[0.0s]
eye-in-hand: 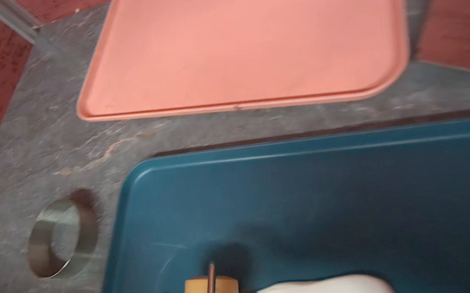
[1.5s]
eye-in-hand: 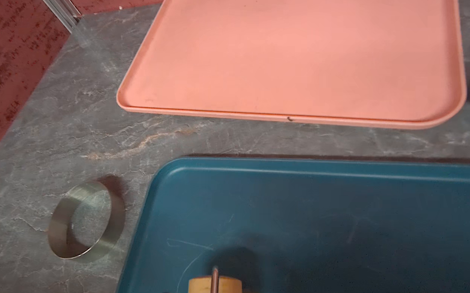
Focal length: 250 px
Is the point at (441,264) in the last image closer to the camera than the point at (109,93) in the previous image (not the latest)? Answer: Yes
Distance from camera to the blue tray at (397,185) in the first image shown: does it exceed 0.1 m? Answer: Yes
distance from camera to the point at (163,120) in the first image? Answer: 0.297 m
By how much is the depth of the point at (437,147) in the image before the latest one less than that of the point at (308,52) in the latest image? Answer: 0.119 m
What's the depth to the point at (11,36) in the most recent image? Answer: 0.471 m
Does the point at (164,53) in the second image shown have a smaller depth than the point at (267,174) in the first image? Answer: No
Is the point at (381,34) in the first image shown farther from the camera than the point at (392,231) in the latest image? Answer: Yes
